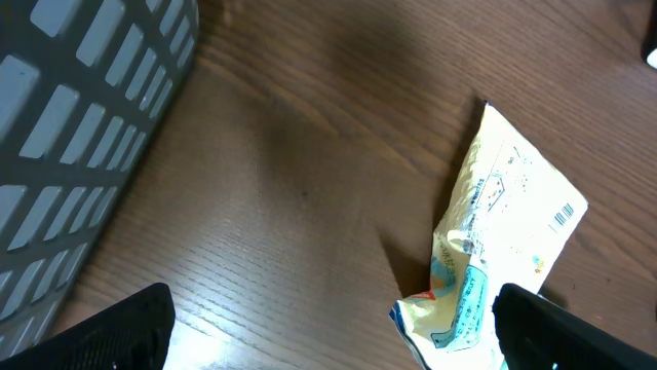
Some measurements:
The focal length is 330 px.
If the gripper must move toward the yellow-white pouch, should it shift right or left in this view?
Right
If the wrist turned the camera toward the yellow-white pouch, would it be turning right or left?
Right
